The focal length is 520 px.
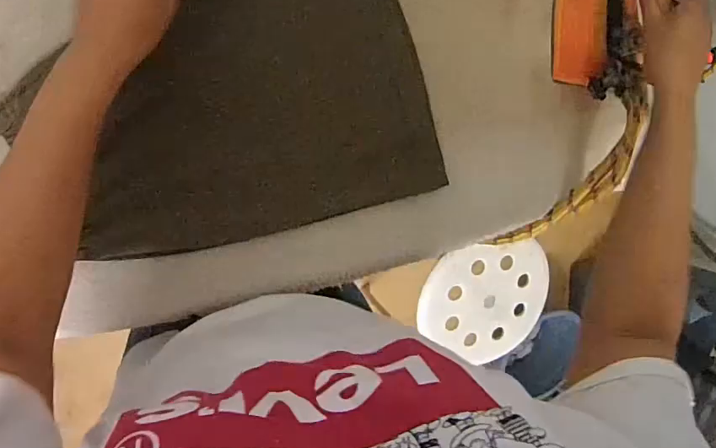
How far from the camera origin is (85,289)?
0.454 m

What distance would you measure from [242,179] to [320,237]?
0.313ft

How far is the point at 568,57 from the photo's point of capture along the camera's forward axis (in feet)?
1.639

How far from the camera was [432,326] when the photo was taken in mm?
1022

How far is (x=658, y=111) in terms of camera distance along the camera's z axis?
0.390 metres

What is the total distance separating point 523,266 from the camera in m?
1.024

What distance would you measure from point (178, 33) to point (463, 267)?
2.420 feet

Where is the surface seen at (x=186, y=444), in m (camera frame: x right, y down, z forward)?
(-0.072, 0.105, 0.214)

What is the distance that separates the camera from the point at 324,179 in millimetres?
468

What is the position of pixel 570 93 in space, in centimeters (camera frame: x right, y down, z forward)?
(24.0, -13.1, 52.8)

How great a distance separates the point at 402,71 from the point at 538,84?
0.544ft

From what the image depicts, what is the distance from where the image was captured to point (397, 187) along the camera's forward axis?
19.41 inches

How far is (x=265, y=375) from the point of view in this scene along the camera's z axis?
297 millimetres

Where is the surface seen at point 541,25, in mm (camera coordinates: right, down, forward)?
(203, -199, 501)

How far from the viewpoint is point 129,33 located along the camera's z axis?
0.305 m
